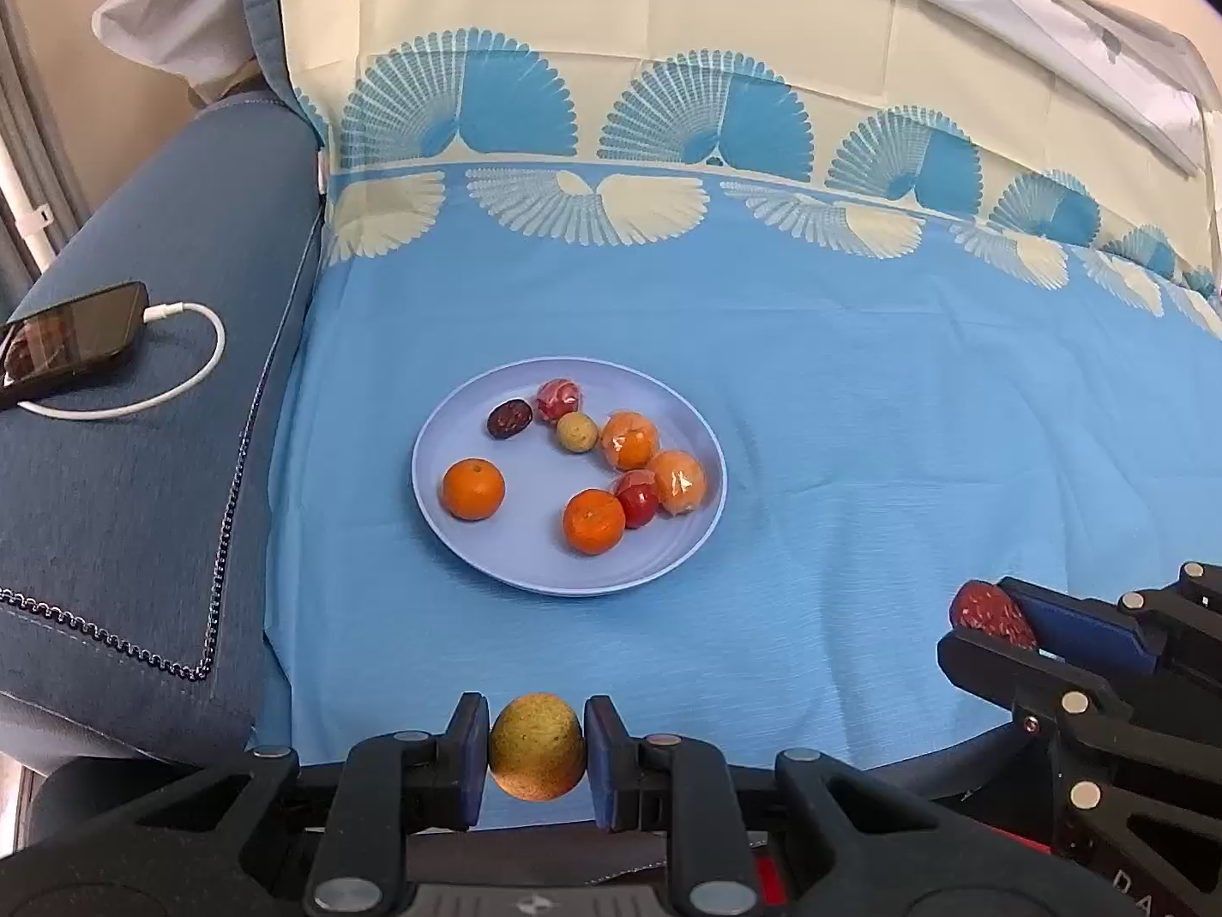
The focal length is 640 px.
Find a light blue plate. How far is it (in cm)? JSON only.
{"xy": [524, 549], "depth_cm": 39.0}
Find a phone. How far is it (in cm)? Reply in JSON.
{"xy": [27, 356], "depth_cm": 25.2}
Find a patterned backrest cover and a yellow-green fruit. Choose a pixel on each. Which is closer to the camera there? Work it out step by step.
Patterned backrest cover: pixel (730, 94), depth ~ 59.0 cm
Yellow-green fruit: pixel (537, 757), depth ~ 12.9 cm
Compare the depths: 12.9 < 59.0
Answer: yellow-green fruit
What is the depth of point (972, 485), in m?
0.424
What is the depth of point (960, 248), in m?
0.639
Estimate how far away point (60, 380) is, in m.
0.251
